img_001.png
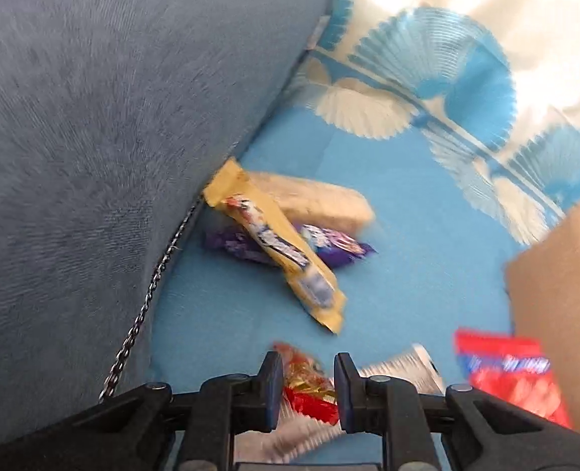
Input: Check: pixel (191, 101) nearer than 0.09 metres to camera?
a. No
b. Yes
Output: a. No
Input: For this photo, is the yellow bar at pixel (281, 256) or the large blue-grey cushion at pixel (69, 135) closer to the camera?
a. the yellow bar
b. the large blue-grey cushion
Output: b. the large blue-grey cushion
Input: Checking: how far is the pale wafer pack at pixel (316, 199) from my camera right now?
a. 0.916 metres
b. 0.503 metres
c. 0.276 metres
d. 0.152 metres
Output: c. 0.276 metres
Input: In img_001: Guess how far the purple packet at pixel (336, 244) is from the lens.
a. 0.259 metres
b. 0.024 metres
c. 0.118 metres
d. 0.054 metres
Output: a. 0.259 metres
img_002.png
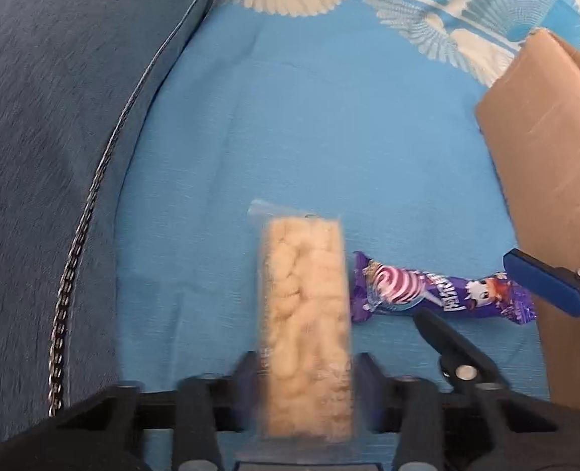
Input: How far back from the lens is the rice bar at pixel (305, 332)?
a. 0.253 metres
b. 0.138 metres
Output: b. 0.138 metres
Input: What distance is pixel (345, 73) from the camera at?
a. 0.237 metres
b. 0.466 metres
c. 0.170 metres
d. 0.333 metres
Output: d. 0.333 metres
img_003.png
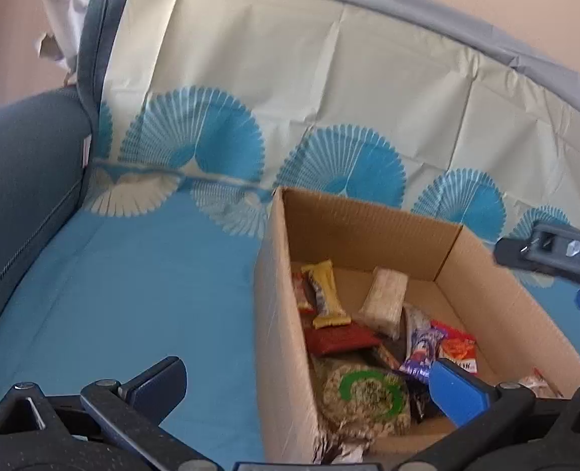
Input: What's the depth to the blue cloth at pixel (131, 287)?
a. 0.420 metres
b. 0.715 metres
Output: a. 0.420 metres
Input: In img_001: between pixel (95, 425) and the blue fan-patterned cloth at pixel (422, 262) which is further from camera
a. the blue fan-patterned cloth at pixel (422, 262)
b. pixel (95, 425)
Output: a. the blue fan-patterned cloth at pixel (422, 262)
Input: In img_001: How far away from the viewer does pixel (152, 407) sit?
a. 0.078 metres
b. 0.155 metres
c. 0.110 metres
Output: a. 0.078 metres
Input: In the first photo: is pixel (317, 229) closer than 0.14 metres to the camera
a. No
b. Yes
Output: a. No
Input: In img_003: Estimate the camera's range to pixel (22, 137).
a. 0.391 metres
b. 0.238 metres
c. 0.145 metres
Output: a. 0.391 metres
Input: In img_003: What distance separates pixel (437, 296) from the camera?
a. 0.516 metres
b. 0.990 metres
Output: a. 0.516 metres
